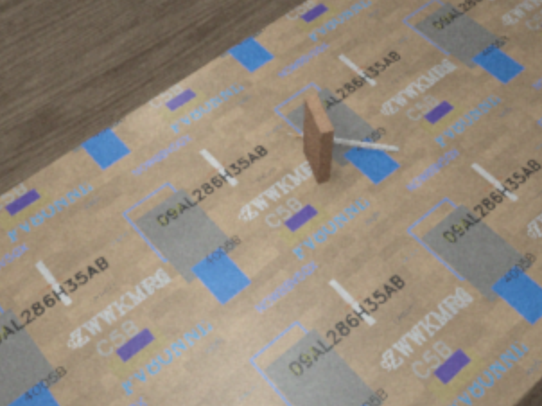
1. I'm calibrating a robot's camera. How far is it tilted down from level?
59°
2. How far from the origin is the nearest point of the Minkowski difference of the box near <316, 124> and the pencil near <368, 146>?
0.8 cm
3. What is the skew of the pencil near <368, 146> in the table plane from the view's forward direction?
77°
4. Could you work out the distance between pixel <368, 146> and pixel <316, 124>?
12.7 cm
